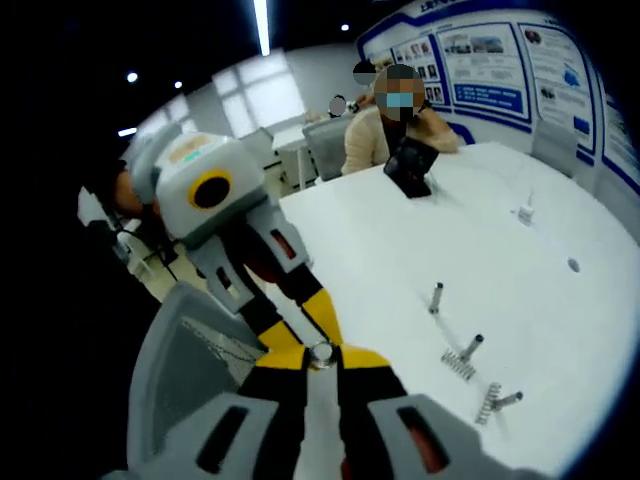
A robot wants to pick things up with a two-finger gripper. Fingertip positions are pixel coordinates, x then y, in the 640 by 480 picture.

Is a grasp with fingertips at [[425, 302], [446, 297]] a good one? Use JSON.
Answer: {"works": true}

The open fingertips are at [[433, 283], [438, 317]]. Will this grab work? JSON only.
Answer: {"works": true}

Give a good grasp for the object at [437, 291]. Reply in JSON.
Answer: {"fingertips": [[418, 302], [452, 296]]}

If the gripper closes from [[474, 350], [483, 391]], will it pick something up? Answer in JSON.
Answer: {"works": false, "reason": "finger_hits_object"}

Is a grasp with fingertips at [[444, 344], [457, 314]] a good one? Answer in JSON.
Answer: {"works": false, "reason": "misses"}

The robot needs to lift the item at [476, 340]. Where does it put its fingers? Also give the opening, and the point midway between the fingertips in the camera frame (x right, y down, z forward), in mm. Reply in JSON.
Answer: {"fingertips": [[464, 364], [478, 333]], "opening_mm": 45, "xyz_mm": [173, 117, 179]}

